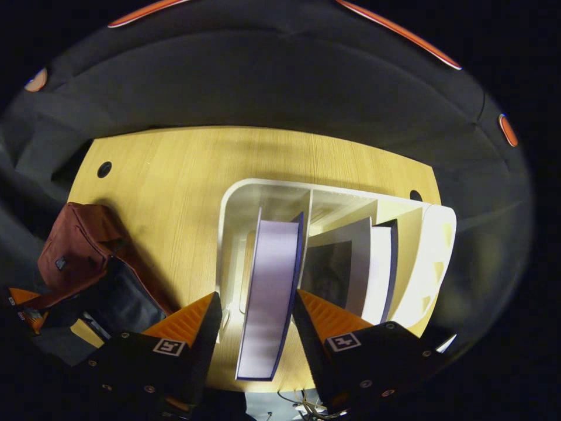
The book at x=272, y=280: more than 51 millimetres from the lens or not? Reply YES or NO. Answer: YES
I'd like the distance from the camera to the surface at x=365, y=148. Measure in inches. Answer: ~17.7 inches
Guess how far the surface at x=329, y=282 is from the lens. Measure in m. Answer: ~0.180 metres
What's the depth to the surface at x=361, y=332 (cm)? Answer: ~6.9 centimetres
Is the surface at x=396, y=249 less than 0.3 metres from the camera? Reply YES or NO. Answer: YES
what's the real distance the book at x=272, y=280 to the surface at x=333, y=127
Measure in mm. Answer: ~367 millimetres
